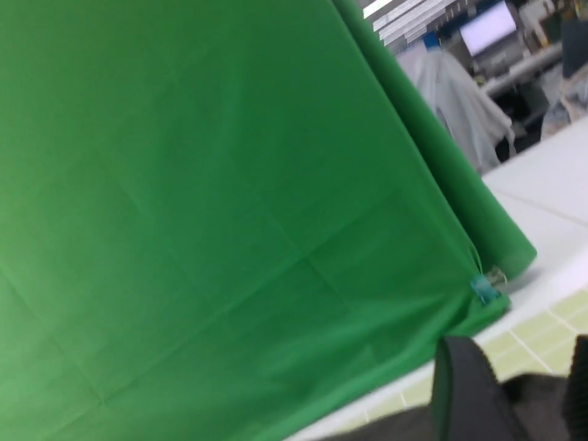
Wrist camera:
<question>Determine the distance from the surface at (280, 359) to the surface at (216, 348). Give it in cm. Number only.</question>
<answer>7.1</answer>
<question>Let me check the distance from the surface at (263, 261) to the surface at (433, 207). Give it in cm. Number only.</question>
<answer>18.7</answer>
<question>For this image, determine the depth of the surface at (283, 130). Give it in cm. Number only.</question>
<answer>55.8</answer>
